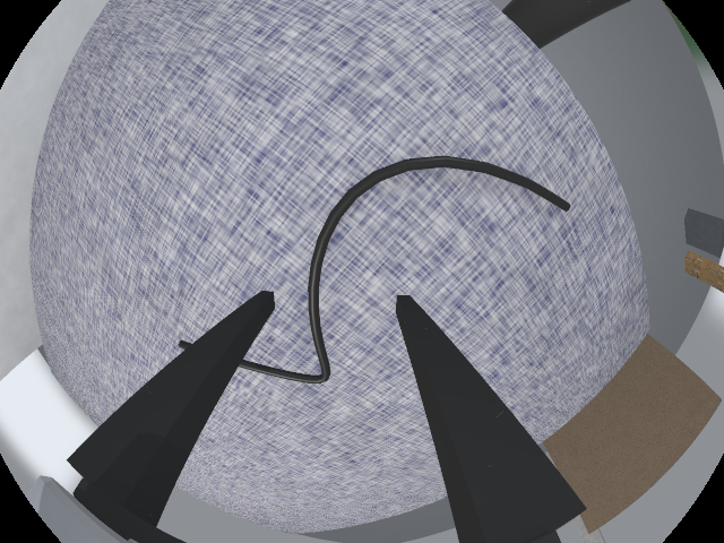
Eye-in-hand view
Operator: Need depth of the spot at pixel (166, 84) from the camera.
Robot: Roughly 10.0 cm
Operator: the spot at pixel (592, 311) or the spot at pixel (501, 75) nearer to camera
Robot: The spot at pixel (501, 75)
Operator: Am I right that the spot at pixel (509, 52) is closer to the camera than the spot at pixel (621, 302), or not?
Robot: Yes
Operator: What's the depth of the spot at pixel (382, 25) in this frame?
Robot: Roughly 9.6 cm
Operator: Say the depth of the spot at pixel (336, 329).
Robot: Roughly 16.0 cm
Operator: Calculate the distance from the spot at pixel (382, 25) to the spot at pixel (592, 311).
Robot: Roughly 27.6 cm
Operator: I need the actual distance from the spot at pixel (621, 302) to the spot at pixel (509, 52), not the on-screen one.
Robot: Roughly 25.3 cm
